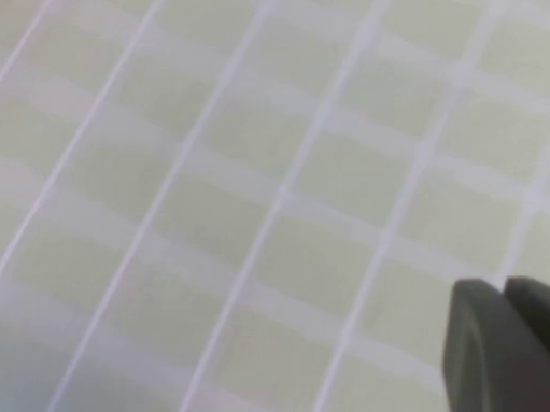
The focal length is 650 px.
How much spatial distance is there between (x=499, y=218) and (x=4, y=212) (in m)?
0.218

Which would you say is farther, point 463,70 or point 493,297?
point 463,70

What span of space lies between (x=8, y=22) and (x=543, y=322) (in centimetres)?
29.0

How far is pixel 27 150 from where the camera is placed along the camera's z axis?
11.64 inches

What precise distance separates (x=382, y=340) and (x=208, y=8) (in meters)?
0.182

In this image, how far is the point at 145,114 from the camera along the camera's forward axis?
30.7 cm

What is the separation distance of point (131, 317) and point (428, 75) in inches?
6.97

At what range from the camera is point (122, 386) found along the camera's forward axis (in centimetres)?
26.8

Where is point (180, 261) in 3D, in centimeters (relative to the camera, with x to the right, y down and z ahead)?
(-4.2, 2.5, 28.5)

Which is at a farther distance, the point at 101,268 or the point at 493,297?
the point at 101,268

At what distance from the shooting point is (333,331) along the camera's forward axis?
277mm

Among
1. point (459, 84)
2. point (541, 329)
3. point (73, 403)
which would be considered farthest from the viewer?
point (459, 84)

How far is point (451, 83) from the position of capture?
312mm

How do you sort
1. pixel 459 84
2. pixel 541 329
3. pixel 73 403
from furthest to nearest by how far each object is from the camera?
pixel 459 84 > pixel 73 403 > pixel 541 329

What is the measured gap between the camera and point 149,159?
30.1 cm

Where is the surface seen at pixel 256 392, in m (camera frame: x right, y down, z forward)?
(-0.008, 0.077, 0.269)

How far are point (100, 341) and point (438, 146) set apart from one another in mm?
173

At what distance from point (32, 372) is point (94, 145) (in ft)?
0.337

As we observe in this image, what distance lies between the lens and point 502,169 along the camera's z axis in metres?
0.297

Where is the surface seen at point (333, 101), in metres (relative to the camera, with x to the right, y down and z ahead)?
(0.028, -0.050, 0.312)

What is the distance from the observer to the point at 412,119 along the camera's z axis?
1.007ft

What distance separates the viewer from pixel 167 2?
322 millimetres

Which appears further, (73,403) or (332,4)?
(332,4)
